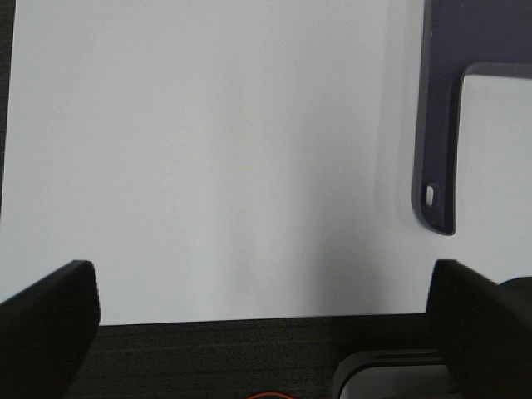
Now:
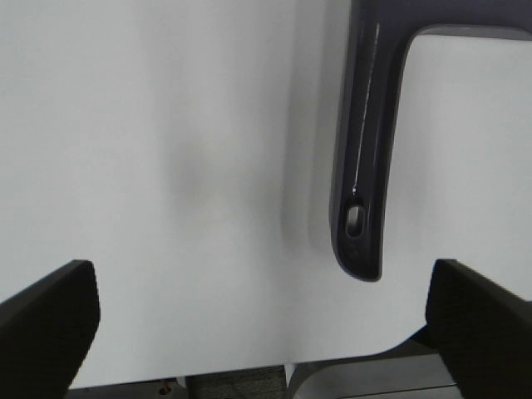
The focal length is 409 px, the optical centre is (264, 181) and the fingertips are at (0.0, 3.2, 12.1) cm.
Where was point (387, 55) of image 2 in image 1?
[449, 82]
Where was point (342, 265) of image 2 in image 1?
[425, 225]
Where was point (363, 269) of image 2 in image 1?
[440, 227]
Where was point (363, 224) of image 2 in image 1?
[439, 199]
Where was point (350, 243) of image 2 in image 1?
[429, 211]
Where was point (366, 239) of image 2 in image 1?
[441, 207]
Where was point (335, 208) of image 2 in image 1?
[417, 188]
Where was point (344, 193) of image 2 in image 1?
[423, 177]
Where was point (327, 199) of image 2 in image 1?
[409, 187]
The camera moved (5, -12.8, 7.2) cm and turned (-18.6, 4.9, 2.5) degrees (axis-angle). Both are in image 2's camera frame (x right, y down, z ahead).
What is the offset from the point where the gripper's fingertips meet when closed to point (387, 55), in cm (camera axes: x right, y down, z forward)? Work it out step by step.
In image 1: (449, 82)
Lens distortion: small
Without the rotation = (449, 82) rotated by (18.6, -4.9, -2.5) degrees = (424, -78)
Disparity in y = -78 - 55 = -133 px
Pixels from centre = -78 - 181 = -259 px
Depth = (focal length * move down - pixels from centre * move ahead) / disparity = (409 * (-12.8) - (-259) * 7.2) / (-133) = (-5235.2 - (-1864.8)) / (-133) = -3370.4 / (-133) = 25.3 cm
Right of the camera = (x - centre x) * depth / focal length = (387 - 264) * 25.3 / 409 = 7.6 cm
Down from the camera = (y - centre y) * depth / focal length = (55 - 181) * 25.3 / 409 = -7.8 cm
From the fingertips = (right, down, depth) - fingertips = (7.6, -7.8, 25.3) - (0.0, 3.2, 12.1) = (7.6, -11.0, 13.2) cm
Would the fingertips close on that exact spot? no
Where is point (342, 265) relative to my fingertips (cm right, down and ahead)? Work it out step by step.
In image 1: (425, 225)
Lens distortion: small
Without the rotation = (425, 225) rotated by (18.6, -4.9, -2.5) degrees = (387, 85)
Disparity in y = 85 - 265 = -180 px
Pixels from centre = 85 - 181 = -96 px
Depth = (focal length * move down - pixels from centre * move ahead) / disparity = (409 * (-12.8) - (-96) * 7.2) / (-180) = (-5235.2 - (-691.2)) / (-180) = -4544 / (-180) = 25.2 cm
Right of the camera = (x - centre x) * depth / focal length = (342 - 264) * 25.2 / 409 = 4.8 cm
Down from the camera = (y - centre y) * depth / focal length = (265 - 181) * 25.2 / 409 = 5.2 cm
From the fingertips = (right, down, depth) - fingertips = (4.8, 5.2, 25.2) - (0.0, 3.2, 12.1) = (4.8, 2.0, 13.1) cm
Would the fingertips close on that exact spot? no
